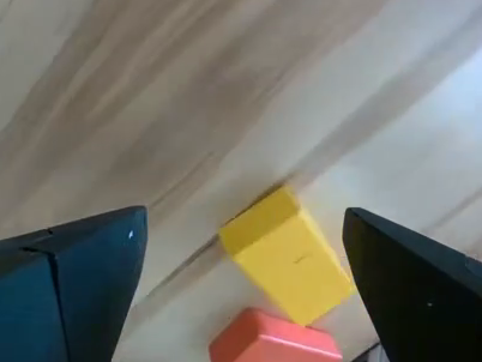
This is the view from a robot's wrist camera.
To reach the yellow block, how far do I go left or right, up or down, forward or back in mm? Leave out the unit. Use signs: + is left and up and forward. [-12, -18, 23]
